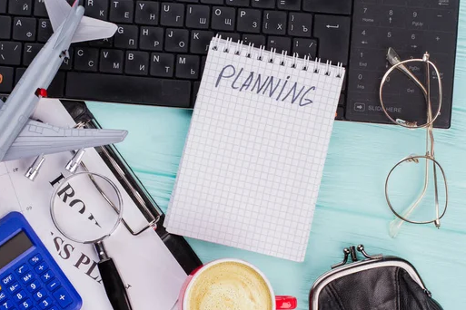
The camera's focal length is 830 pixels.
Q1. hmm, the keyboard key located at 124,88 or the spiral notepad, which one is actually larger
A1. spiral notepad

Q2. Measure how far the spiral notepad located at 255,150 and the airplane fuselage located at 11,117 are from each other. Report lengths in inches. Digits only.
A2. 7.3

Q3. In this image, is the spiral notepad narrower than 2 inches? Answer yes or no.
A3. no

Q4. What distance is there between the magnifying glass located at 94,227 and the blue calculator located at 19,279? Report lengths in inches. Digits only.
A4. 2.7

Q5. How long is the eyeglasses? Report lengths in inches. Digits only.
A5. 5.1

